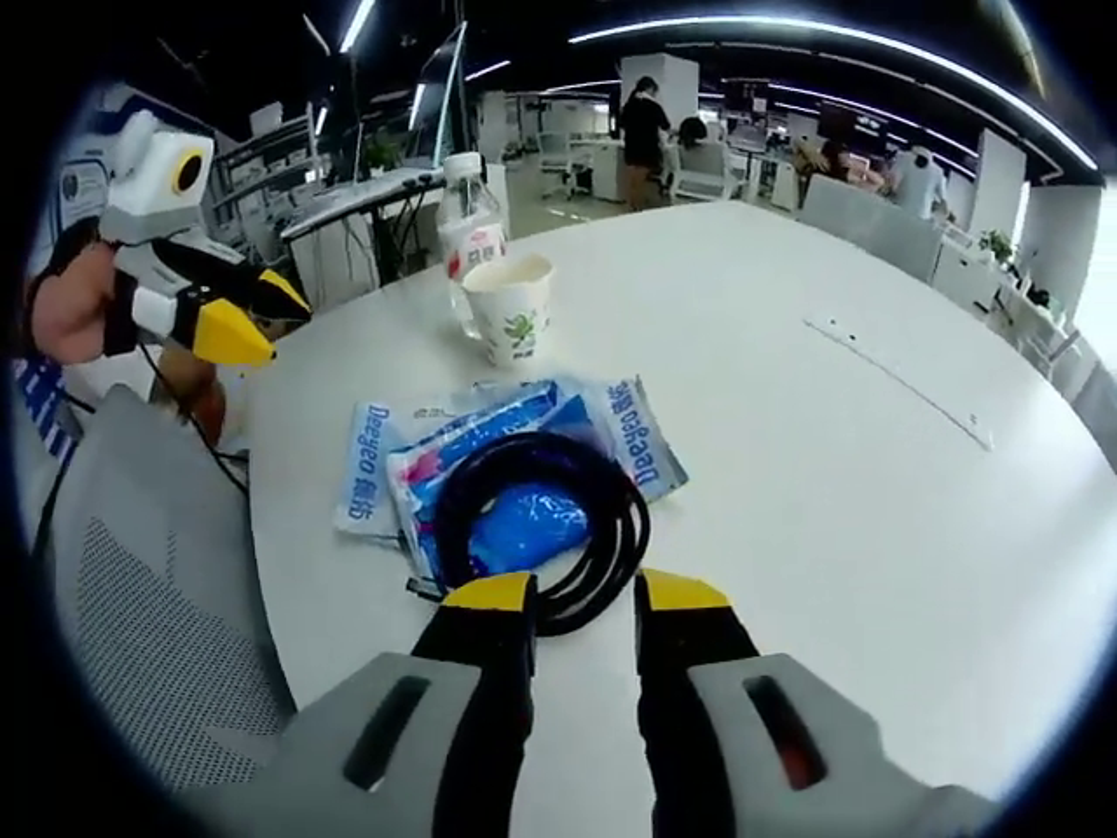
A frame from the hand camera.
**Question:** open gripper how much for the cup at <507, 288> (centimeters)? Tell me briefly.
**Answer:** The cup at <507, 288> measures 5.8 cm across.

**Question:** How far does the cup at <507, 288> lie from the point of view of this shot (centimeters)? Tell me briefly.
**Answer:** The cup at <507, 288> is at a depth of 24.6 cm.

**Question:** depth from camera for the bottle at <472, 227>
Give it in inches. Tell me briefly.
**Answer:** Seen from the camera, the bottle at <472, 227> lies at a depth of 10.6 in.

